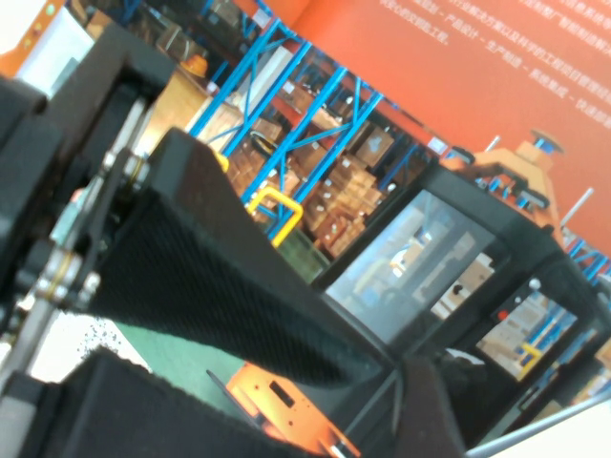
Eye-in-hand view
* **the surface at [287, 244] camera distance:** 22.2 cm
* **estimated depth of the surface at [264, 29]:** 22.2 cm
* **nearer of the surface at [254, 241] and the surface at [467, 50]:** The surface at [254, 241]
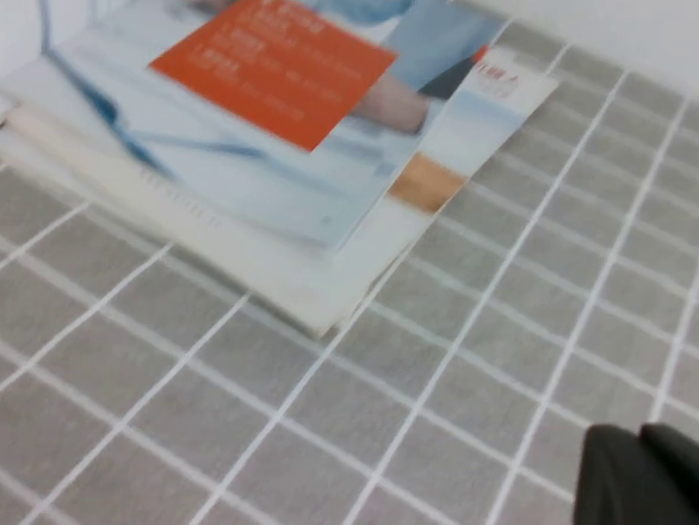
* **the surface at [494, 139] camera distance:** 45.3 cm
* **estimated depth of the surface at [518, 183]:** 43.0 cm
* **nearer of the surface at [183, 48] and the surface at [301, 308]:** The surface at [301, 308]
